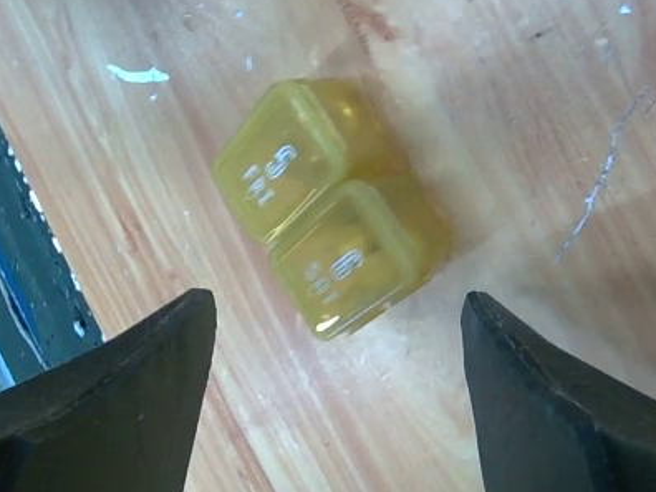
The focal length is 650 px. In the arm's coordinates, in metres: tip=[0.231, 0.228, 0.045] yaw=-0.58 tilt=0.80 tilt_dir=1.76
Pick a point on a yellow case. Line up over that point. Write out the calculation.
Yellow case: pixel (328, 211)
Going straight down, the gripper lands at: (353, 299)
Gap right in the picture ≈ -0.010 m
Gap up in the picture ≈ 0.020 m
Picture right, in the arm's axes = (cos(yaw), sin(yaw)) = (cos(-0.58), sin(-0.58)) = (0.836, -0.548)
Picture up, in the arm's axes = (-sin(yaw), cos(yaw)) = (0.548, 0.836)
Move = gap right × picture right + gap up × picture up = -0.010 × (0.836, -0.548) + 0.020 × (0.548, 0.836) = (0.003, 0.022) m
Target = tip + move = (0.231, 0.228) + (0.003, 0.022) = (0.234, 0.250) m
Distance to move = √(0.003² + 0.022²) = 0.022 m
Lined up to begin with (within 0.02 m)? 0.022 ≥ 0.02, so no
